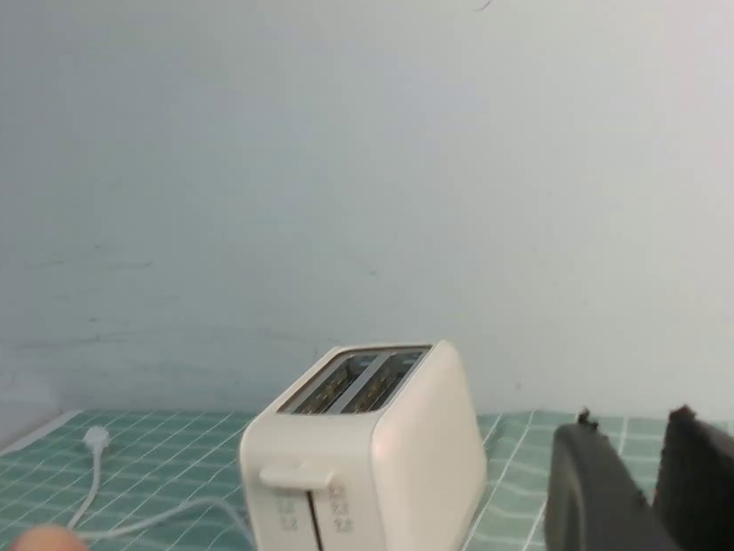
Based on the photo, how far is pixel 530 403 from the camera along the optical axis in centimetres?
93.5

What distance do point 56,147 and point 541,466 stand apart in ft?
2.560

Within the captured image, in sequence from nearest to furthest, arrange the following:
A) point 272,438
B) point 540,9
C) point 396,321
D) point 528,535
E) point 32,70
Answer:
point 272,438, point 528,535, point 540,9, point 396,321, point 32,70

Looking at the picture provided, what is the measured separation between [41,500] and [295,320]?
1.266 feet

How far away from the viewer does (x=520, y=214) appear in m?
0.874

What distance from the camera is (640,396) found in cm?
87.8

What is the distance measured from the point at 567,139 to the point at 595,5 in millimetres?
128

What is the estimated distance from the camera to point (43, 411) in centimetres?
127.2

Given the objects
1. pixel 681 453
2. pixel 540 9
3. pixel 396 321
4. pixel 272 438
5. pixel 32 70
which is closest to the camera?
pixel 681 453

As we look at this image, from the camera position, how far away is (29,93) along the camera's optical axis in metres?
1.106

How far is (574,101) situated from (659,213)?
138 mm

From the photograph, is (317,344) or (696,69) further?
(317,344)

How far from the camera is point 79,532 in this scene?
2.806ft

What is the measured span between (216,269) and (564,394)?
1.547ft

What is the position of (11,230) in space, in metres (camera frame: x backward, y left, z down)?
(-1.202, 0.546, -0.070)

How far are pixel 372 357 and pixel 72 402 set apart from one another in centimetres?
73.9

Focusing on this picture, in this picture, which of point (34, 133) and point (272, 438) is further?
point (34, 133)

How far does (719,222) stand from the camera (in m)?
0.795

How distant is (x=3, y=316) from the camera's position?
1.272 m

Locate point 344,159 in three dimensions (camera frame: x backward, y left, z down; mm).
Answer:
(-940, 27, -136)

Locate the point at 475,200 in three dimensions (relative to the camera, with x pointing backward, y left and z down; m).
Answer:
(-0.889, -0.119, -0.082)

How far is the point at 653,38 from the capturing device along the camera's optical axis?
0.773 m

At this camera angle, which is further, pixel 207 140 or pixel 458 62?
pixel 207 140
